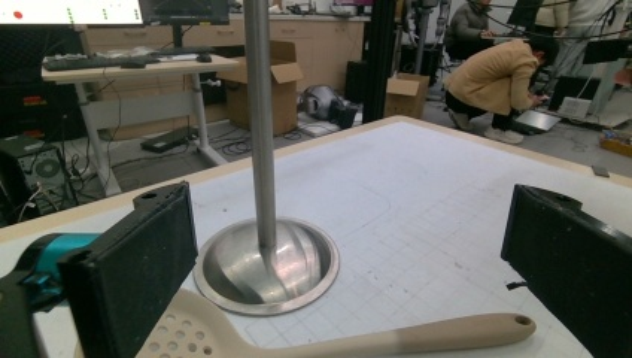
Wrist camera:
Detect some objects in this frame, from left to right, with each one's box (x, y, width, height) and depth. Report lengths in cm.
1. white desk: [0, 118, 632, 240], 42.9 cm
2. black computer tower: [0, 136, 78, 88], 133.3 cm
3. white desk: [42, 55, 195, 140], 176.6 cm
4. black keyboard: [43, 55, 116, 17], 131.1 cm
5. beige slotted spatula: [137, 289, 398, 69], 24.6 cm
6. black keyboard: [151, 46, 65, 11], 169.3 cm
7. metal ladle: [194, 0, 146, 315], 32.1 cm
8. cardboard box: [218, 42, 85, 94], 226.2 cm
9. black computer tower: [344, 61, 24, 43], 314.6 cm
10. cardboard box: [385, 73, 44, 46], 270.3 cm
11. laptop: [513, 110, 49, 24], 289.1 cm
12. cardboard box: [599, 130, 33, 27], 239.2 cm

